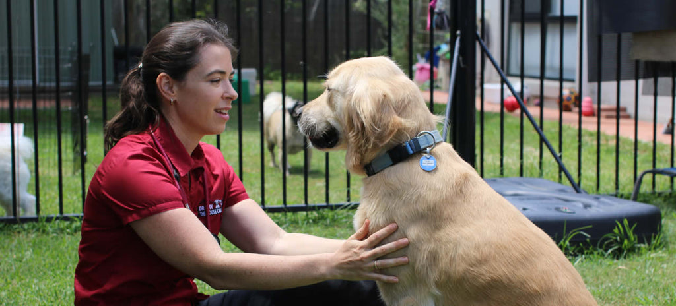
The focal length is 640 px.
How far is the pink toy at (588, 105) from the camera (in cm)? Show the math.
Opposite edges: (587, 96), (587, 116)
Real span ~ 36.1 cm
Span in the image = 116 - 96 = 20 px
Depth = focal length * real span / span in the image = 640 * 36.1 / 20 = 1155.2 cm
